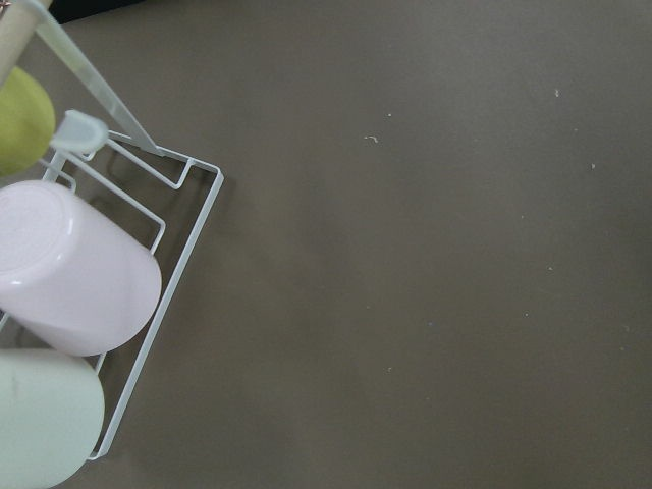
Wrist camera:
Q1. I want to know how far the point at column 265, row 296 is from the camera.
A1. About 36.7cm

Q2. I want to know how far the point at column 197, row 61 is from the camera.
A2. About 41.5cm

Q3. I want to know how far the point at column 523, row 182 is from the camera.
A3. About 39.2cm

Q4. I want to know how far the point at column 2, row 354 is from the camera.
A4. About 22.9cm

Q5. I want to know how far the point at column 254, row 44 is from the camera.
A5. About 41.9cm

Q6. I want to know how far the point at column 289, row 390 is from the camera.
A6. About 35.1cm

